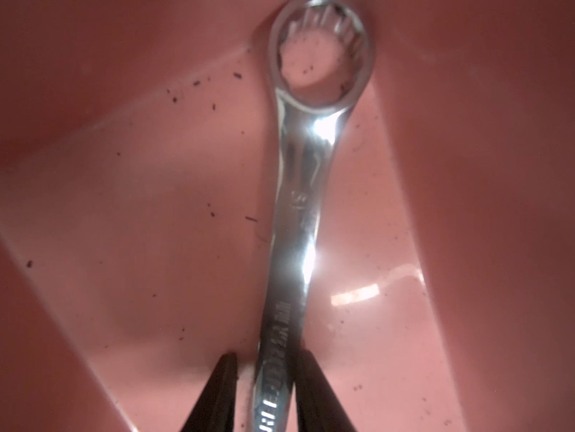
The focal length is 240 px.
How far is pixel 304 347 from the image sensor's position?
0.303 ft

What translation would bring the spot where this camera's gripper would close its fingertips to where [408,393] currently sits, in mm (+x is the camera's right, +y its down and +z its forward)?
(57, 17, 9)

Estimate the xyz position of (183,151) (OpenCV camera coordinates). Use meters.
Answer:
(-0.033, -0.019, 0.074)

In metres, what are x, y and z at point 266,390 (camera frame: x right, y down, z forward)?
(-0.008, 0.059, 0.086)

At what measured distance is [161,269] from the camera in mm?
83

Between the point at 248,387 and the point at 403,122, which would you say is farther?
the point at 248,387

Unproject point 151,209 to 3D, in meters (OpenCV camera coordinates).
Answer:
(-0.046, -0.002, 0.078)

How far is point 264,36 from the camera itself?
6.9 centimetres

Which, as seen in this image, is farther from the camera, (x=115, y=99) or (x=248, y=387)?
(x=248, y=387)

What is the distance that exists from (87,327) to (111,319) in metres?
0.01

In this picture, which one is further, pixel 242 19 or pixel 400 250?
pixel 400 250

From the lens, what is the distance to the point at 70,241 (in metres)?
0.08

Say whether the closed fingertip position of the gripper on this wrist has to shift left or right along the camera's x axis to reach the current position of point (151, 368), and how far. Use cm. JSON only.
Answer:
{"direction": "left", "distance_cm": 4.9}

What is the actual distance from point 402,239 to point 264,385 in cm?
6.8

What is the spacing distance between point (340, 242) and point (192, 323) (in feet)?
0.20

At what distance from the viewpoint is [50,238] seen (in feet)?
0.26

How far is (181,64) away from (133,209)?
45 millimetres

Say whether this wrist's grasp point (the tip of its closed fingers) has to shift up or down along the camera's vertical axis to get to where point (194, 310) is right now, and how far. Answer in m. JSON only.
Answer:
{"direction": "up", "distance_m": 0.018}

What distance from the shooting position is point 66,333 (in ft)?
0.29

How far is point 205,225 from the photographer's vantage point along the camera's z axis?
0.08 m

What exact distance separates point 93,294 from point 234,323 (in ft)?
0.18

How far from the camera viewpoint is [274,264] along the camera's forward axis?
0.264ft

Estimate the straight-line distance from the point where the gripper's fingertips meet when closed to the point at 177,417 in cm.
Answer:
5.1

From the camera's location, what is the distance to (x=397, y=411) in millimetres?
106
